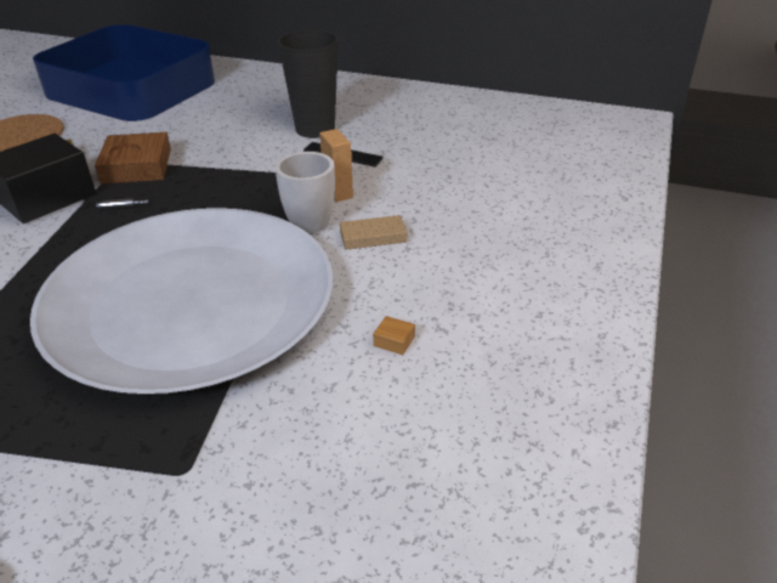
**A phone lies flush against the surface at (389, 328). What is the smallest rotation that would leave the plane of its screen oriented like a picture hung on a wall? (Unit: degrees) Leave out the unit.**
90

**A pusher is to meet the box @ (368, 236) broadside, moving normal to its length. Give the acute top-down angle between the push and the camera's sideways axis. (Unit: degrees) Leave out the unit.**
79

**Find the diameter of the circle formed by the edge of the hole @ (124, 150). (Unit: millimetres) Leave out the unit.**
32

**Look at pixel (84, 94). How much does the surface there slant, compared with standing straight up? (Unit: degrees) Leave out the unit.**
0

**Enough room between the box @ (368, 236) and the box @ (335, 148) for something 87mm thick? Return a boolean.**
false

